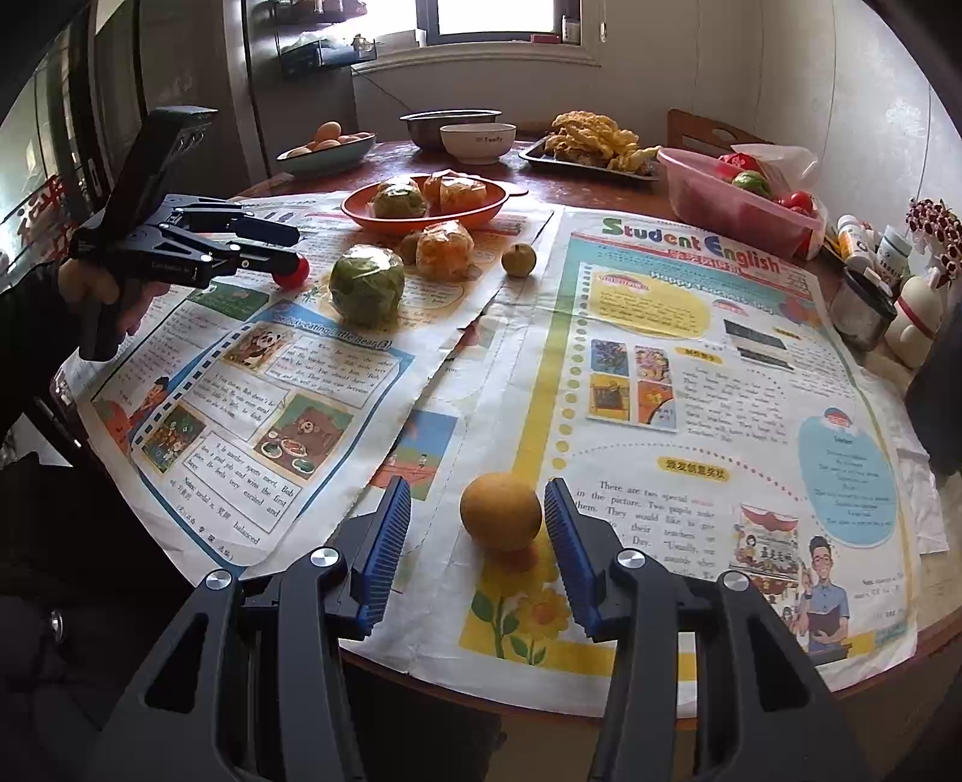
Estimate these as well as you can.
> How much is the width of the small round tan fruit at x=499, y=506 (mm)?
27
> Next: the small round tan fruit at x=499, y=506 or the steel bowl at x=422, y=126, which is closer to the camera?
small round tan fruit
